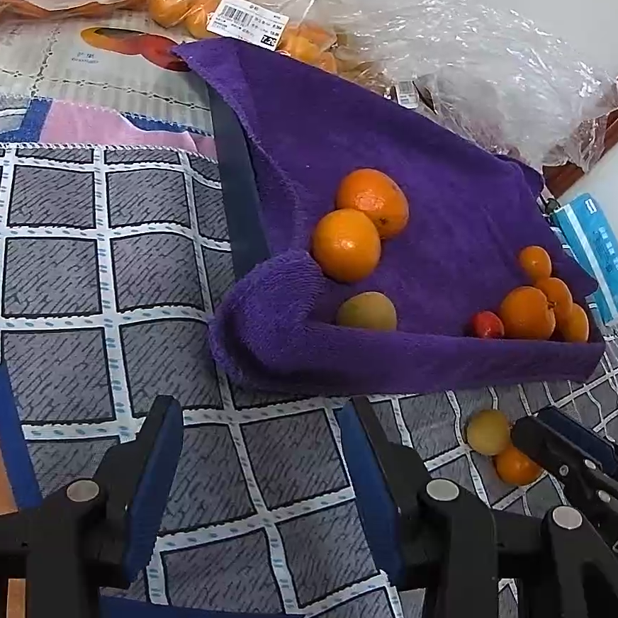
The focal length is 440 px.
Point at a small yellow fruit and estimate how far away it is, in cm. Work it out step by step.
Location: (366, 311)
Opposite edges: (340, 306), (396, 313)
Size in pixels = √((396 − 340)² + (313 − 306)²) = 56 px
True size ≈ 2.4 cm
Distance = focal length × true size / size in pixels = 440 × 2.4 / 56 = 18.9 cm
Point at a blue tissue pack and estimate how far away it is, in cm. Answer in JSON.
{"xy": [582, 222], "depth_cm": 41.5}
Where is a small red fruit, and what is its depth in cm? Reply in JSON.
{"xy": [487, 324], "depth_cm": 22.4}
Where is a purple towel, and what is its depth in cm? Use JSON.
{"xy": [310, 125], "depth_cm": 27.5}
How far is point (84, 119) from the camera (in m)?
0.195
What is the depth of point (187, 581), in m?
0.112
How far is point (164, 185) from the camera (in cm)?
18.6
